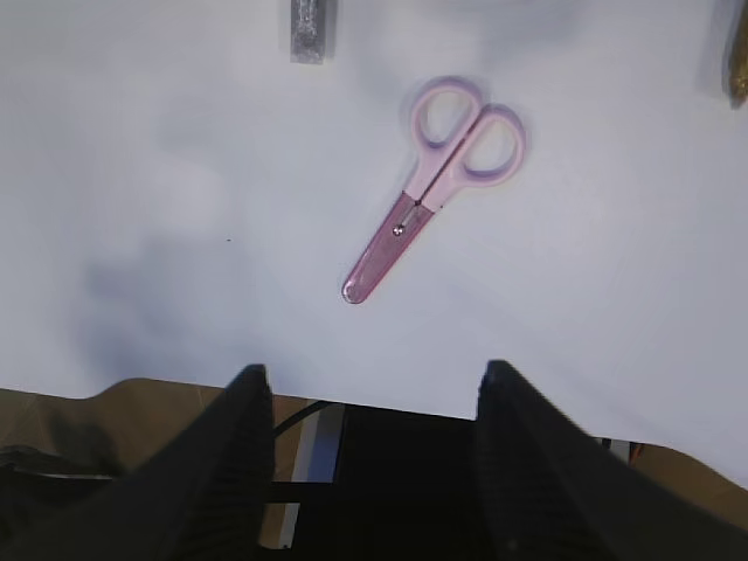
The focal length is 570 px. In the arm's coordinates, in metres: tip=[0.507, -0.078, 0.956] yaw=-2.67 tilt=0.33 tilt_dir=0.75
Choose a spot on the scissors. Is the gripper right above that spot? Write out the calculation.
Scissors: at (435, 182)
Spot straight below the gripper: (475, 149)
Error right in the image ≈ -0.015 m
Error up in the image ≈ -0.017 m
Image right, in the arm's axes = (cos(yaw), sin(yaw)) = (cos(-2.67), sin(-2.67)) = (-0.891, -0.454)
Image up, in the arm's axes = (-sin(yaw), cos(yaw)) = (0.454, -0.891)
Move = error right × image right + error up × image up = -0.015 × (-0.891, -0.454) + (-0.017) × (0.454, -0.891) = (0.006, 0.022) m
Goal = tip + move = (0.507, -0.078) + (0.006, 0.022) = (0.513, -0.056) m
Distance to move = √(0.006² + 0.022²) = 0.023 m
Lined up (within 0.02 m)? 0.023 ≥ 0.02, so no
